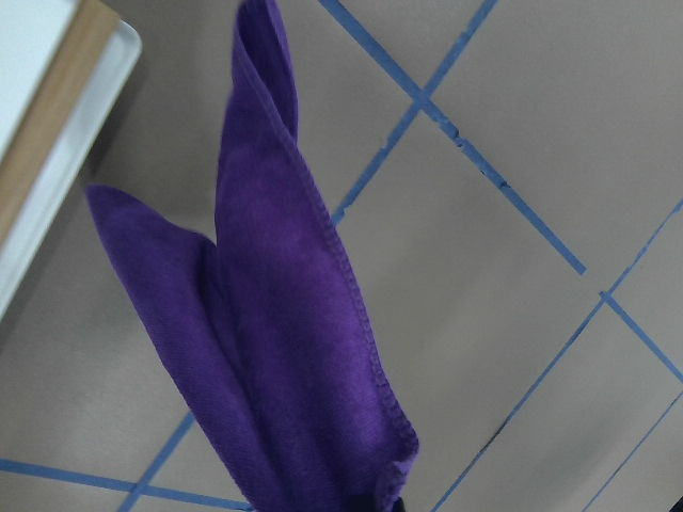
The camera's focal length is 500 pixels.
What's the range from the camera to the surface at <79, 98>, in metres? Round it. Maybe 0.27 m.
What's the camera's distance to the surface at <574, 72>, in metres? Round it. About 0.47 m.
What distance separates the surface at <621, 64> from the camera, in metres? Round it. 0.49 m or so.
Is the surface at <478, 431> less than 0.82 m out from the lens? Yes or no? Yes.
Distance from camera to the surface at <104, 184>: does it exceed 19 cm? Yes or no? Yes.
